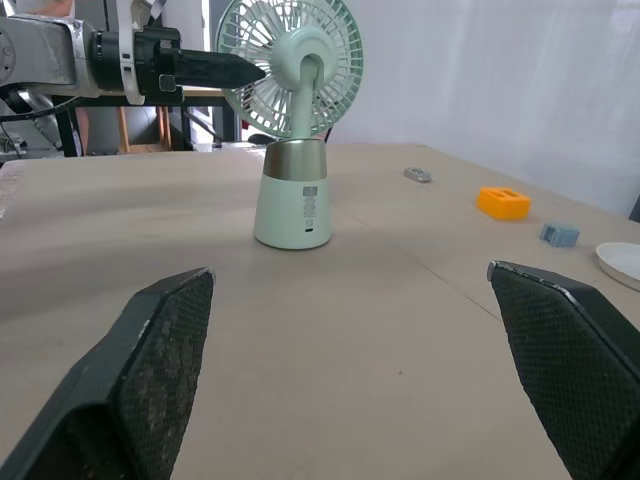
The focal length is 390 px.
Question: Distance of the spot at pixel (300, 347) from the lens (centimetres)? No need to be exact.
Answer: Around 26 centimetres

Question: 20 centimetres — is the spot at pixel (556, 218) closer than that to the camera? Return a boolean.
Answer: False

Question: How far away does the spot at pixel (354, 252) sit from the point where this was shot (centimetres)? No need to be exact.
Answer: Around 39 centimetres

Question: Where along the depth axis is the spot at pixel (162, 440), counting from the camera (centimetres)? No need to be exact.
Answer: Around 7 centimetres

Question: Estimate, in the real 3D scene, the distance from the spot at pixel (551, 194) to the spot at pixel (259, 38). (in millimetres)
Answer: Around 521 millimetres

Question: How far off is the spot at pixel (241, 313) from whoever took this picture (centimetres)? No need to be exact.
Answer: Around 28 centimetres

